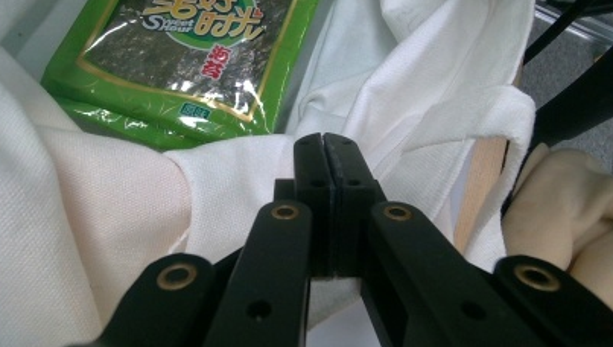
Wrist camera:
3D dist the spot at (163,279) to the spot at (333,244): 1.7 inches
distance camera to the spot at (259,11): 6.6 inches
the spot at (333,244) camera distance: 3.4 inches
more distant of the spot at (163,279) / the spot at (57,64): The spot at (57,64)
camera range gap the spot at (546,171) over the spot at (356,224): 8.7 inches
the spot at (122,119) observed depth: 5.7 inches
